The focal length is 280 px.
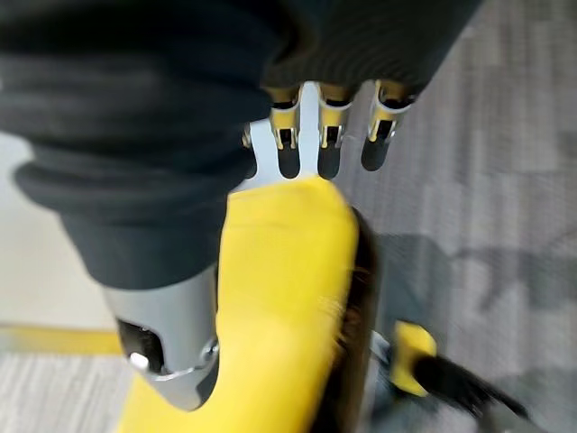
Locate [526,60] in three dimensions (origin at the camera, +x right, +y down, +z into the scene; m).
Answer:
(0.574, -0.384, 0.642)

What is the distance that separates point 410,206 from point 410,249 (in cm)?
10.5

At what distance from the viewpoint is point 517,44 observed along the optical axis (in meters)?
0.663

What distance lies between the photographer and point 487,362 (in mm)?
506

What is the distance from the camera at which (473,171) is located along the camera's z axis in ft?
2.045

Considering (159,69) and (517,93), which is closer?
(159,69)

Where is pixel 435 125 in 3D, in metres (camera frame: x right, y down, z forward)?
(0.395, -0.254, 0.703)

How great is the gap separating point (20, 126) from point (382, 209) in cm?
72.2

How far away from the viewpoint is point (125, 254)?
0.204 feet

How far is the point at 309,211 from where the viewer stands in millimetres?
285

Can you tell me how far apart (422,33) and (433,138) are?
74.4 centimetres

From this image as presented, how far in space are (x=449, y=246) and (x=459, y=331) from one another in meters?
0.169

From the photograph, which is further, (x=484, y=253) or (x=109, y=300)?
(x=484, y=253)

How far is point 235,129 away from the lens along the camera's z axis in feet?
0.199

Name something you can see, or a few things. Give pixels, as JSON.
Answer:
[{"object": "small yellow foot pedal", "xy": [412, 357]}]

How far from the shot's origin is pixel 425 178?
67.2 cm

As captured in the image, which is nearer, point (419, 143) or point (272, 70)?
point (272, 70)

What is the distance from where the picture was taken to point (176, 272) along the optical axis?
0.067 m
